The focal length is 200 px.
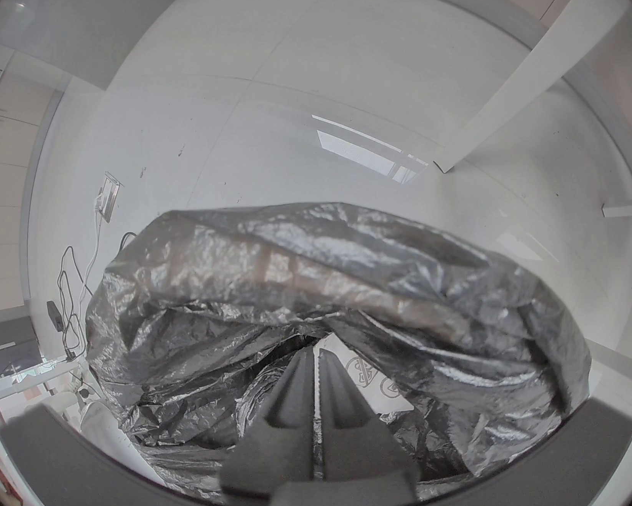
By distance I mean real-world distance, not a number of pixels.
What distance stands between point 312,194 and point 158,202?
330mm

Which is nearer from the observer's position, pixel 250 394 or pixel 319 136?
pixel 250 394

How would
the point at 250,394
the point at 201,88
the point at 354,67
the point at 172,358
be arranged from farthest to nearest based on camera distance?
the point at 201,88 → the point at 354,67 → the point at 250,394 → the point at 172,358

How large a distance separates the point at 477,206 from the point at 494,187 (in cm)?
4.9

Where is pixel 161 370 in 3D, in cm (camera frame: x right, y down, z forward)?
(-6.7, 5.1, 6.5)

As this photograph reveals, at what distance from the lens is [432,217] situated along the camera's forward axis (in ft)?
0.863

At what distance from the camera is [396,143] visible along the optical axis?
0.865 ft

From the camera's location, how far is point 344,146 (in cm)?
27.7

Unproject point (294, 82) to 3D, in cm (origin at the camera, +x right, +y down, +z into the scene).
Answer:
(-3.7, -30.0, 28.1)

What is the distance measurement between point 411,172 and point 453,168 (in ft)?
0.230

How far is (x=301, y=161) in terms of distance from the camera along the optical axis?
289mm

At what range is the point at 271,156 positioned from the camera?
29.6 cm

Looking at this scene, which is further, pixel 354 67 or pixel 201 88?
pixel 201 88

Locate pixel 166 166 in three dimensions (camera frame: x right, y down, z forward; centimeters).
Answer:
(-31.3, -18.0, 33.4)

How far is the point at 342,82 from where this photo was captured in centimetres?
26.8

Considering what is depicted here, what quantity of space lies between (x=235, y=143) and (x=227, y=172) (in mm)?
53

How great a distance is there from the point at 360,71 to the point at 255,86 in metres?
0.192

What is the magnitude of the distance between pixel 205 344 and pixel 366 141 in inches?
12.27

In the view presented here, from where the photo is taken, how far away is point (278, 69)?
11.18 inches

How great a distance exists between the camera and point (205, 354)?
0.074 meters

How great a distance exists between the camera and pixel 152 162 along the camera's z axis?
342 millimetres

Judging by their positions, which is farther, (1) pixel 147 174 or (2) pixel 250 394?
(1) pixel 147 174

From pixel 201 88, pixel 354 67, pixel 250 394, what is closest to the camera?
pixel 250 394
